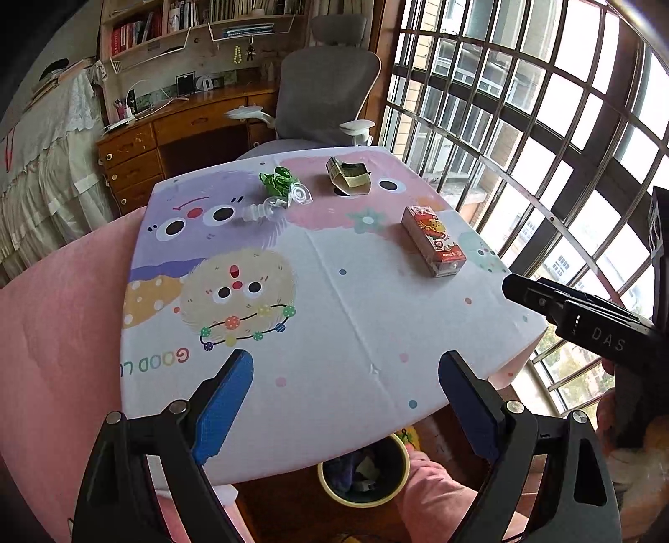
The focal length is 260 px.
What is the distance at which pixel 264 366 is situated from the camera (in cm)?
28.7

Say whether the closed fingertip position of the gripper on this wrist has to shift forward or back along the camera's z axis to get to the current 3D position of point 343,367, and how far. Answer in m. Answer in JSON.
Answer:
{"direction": "forward", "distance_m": 0.168}

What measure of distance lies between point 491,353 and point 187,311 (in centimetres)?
44.8

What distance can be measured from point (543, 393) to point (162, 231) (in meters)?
1.19

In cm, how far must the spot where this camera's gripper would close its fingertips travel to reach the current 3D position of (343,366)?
18.0

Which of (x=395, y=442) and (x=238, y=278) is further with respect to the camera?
(x=395, y=442)

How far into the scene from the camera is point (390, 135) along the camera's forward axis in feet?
3.66

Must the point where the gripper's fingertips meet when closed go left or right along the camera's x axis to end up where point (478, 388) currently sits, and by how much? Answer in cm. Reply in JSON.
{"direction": "right", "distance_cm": 4.7}

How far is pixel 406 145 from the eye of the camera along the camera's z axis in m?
1.07

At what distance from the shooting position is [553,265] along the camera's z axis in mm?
571

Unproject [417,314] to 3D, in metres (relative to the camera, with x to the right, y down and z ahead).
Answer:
(0.105, 0.040, 0.356)

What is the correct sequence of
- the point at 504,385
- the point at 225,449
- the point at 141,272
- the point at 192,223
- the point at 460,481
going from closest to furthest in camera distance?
the point at 225,449, the point at 141,272, the point at 192,223, the point at 504,385, the point at 460,481

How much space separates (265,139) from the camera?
1.20 meters

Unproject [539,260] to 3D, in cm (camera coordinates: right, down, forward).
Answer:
(59.4, -7.9, 61.5)

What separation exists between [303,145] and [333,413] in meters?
1.19

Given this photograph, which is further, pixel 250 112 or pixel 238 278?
pixel 250 112

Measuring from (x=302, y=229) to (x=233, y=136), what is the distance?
114.9 centimetres

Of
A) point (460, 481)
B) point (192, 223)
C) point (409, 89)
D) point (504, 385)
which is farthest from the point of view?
point (409, 89)

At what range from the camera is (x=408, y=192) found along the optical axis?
1.829ft

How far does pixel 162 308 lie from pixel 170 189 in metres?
0.37

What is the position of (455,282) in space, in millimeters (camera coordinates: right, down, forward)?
(185, -6, 402)

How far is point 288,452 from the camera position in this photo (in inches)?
9.04

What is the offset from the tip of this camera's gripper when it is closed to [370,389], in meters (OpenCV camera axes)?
(0.031, 0.087, 0.155)

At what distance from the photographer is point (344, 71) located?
0.84 meters

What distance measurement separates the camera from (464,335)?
34.2cm

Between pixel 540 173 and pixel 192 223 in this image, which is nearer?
pixel 192 223

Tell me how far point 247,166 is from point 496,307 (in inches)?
25.18
